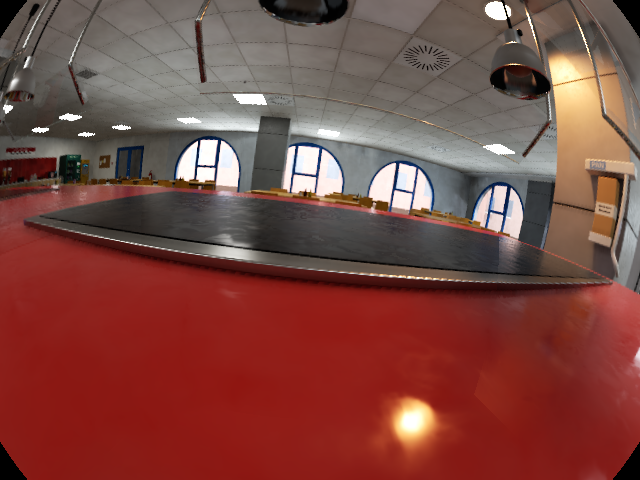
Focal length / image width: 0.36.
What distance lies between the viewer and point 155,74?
2.215m

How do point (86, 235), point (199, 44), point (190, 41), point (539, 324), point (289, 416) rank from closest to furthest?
1. point (289, 416)
2. point (539, 324)
3. point (86, 235)
4. point (199, 44)
5. point (190, 41)

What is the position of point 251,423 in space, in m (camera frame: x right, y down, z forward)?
(-0.025, 0.066, 0.061)

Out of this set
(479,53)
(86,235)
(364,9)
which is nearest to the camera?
(86,235)

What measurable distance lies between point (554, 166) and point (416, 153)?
4.489m

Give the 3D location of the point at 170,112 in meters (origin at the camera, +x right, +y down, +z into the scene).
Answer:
(-3.848, -3.282, 4.340)

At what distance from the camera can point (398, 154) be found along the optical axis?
766.1 cm

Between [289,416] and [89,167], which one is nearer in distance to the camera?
[289,416]

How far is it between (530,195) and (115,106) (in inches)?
450.16

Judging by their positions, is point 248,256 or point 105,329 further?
point 248,256

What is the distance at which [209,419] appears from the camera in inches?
2.27

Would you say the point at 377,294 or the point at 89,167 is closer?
the point at 377,294

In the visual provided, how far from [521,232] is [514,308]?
7833 mm

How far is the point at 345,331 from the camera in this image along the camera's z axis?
0.425ft

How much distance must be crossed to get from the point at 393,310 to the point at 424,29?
2.344m

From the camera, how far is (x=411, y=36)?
1.395 meters

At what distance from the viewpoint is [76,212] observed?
0.775ft

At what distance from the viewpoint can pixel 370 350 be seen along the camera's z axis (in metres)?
0.114

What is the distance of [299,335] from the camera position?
120 mm

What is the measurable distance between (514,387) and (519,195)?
27.917 ft

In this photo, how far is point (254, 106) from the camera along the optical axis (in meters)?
4.266

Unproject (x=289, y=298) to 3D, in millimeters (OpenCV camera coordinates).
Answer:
(-22, 42, 160)

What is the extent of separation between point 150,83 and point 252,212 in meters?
4.355
